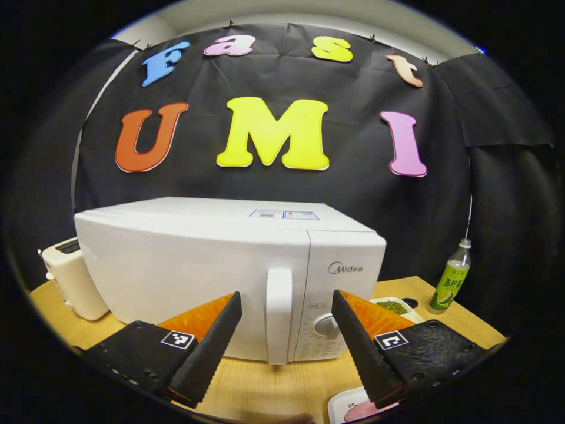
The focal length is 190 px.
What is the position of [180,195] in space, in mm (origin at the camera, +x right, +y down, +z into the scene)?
(-322, -60, 530)

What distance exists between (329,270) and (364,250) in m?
0.034

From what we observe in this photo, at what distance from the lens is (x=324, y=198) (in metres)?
0.534

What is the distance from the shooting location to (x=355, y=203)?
1.741 ft

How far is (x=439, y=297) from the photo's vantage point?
0.826 ft

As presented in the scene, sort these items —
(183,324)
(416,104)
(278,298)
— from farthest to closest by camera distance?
(416,104)
(278,298)
(183,324)

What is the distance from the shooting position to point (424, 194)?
519 millimetres

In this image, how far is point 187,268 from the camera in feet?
0.486

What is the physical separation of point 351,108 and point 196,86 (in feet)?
1.850

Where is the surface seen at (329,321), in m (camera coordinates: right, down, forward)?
(0.047, 0.126, 0.156)

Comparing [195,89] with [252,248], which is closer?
[252,248]

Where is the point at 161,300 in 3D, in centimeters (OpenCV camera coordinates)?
(-13.9, 11.2, 15.8)

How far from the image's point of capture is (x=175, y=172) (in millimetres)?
522

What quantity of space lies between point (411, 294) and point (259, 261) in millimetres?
464

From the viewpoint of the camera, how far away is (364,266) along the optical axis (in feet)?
0.476

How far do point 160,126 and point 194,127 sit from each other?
0.140m

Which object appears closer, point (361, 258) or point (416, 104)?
point (361, 258)

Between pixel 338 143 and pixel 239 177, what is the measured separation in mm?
323

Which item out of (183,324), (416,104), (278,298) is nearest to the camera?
(183,324)

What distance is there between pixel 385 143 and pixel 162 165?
73.5 cm

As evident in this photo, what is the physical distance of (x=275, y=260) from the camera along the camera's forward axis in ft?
0.476

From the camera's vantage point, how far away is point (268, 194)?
0.543 meters
